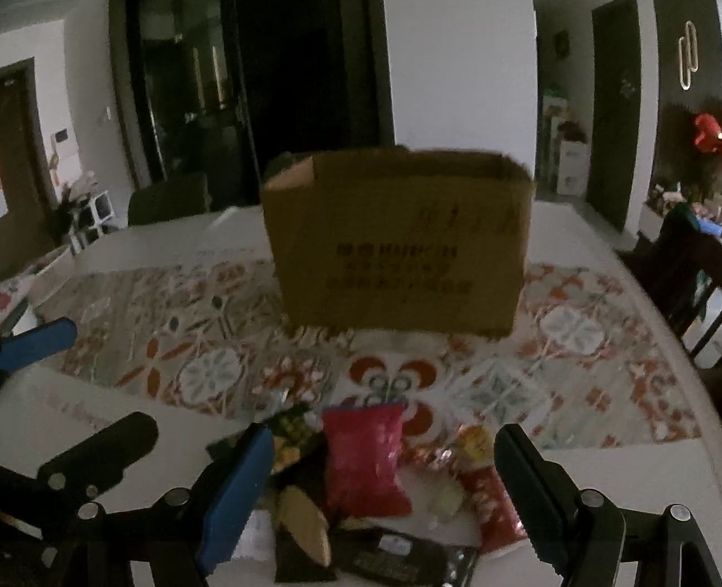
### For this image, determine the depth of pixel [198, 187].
Approximately 85 centimetres.

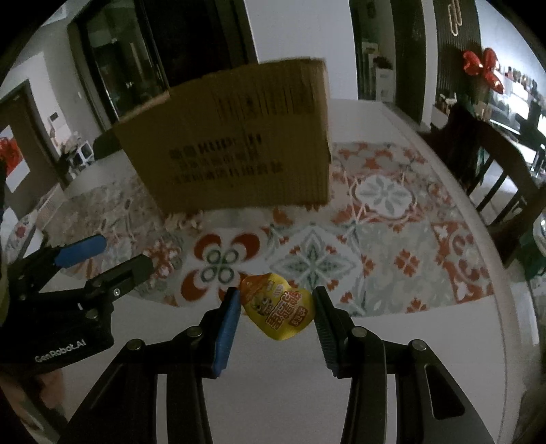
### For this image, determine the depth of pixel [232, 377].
Approximately 13 centimetres.

